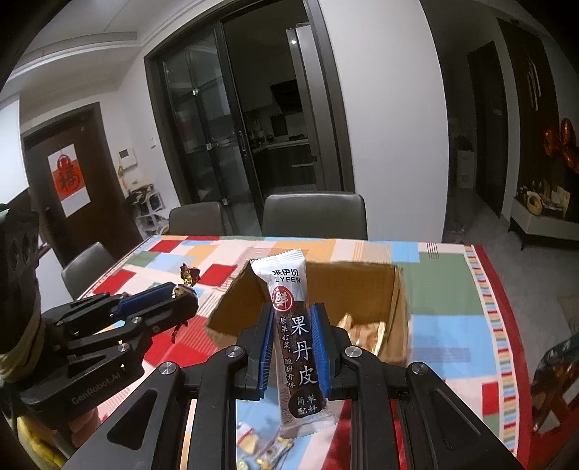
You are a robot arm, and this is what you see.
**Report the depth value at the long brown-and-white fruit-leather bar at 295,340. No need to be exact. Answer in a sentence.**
The depth is 10cm.

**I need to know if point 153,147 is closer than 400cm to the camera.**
Yes.

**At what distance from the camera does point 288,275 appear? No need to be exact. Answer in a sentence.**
Point 288,275 sits about 12cm away.

